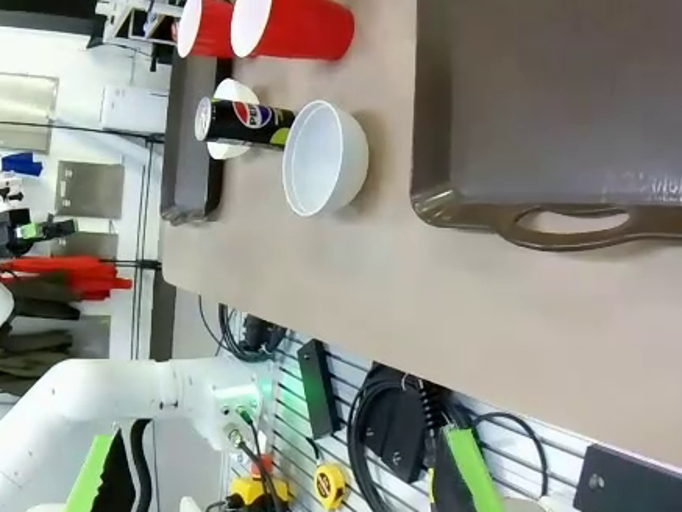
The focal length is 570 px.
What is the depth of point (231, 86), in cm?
73.2
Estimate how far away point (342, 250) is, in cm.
56.7
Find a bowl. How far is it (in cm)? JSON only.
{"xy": [317, 142], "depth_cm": 57.7}
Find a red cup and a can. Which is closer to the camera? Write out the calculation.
Red cup: pixel (286, 21), depth ≈ 51.5 cm
Can: pixel (227, 122), depth ≈ 61.5 cm
Depths: 51.5 < 61.5
Closer: red cup
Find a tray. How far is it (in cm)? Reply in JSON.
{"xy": [590, 64], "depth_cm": 30.0}
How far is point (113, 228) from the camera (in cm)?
403.1
